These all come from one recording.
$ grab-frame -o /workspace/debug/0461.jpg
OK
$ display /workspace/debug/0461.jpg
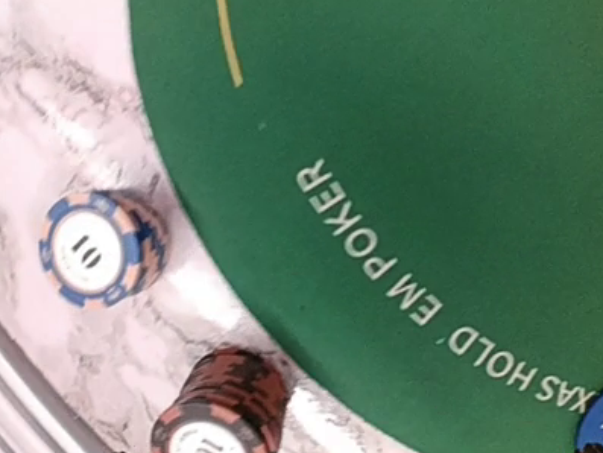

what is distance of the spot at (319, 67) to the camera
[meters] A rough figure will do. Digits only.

0.18

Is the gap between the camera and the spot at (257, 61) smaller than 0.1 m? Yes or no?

no

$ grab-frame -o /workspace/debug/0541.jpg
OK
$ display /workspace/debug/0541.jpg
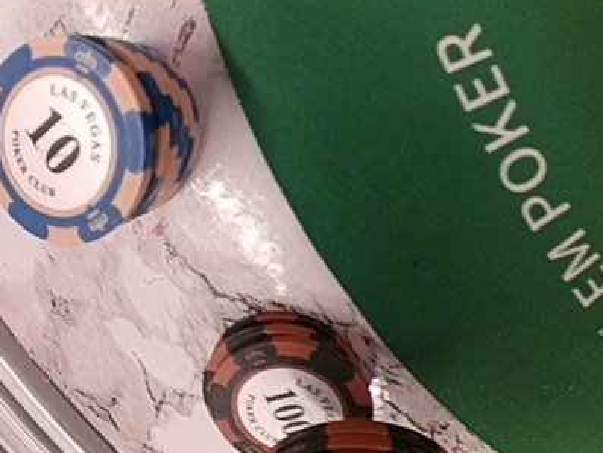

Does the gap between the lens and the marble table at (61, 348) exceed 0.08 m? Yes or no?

yes

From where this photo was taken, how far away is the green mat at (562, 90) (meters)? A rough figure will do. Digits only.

0.10

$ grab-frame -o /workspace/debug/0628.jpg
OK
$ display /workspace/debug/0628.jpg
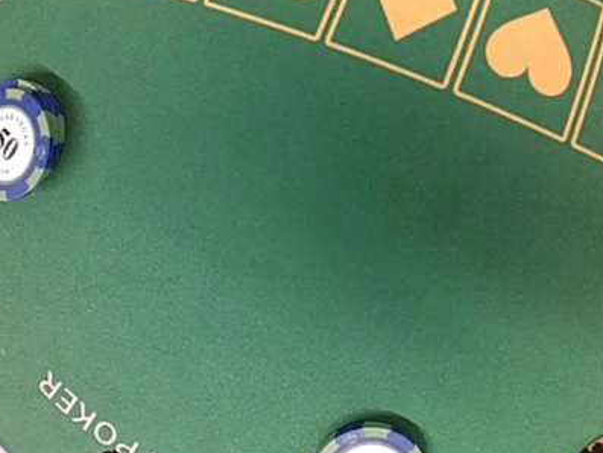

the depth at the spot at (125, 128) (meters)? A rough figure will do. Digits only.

0.18

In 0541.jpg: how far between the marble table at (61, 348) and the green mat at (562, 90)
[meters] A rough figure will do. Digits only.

0.15

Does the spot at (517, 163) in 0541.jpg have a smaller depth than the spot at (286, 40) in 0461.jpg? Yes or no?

yes

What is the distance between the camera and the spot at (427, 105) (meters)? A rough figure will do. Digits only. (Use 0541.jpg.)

0.10

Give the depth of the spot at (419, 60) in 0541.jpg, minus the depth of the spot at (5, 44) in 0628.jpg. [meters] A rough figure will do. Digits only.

-0.08

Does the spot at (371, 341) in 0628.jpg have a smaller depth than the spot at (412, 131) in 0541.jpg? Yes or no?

no

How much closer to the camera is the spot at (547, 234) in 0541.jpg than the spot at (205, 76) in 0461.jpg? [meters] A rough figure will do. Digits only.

0.08

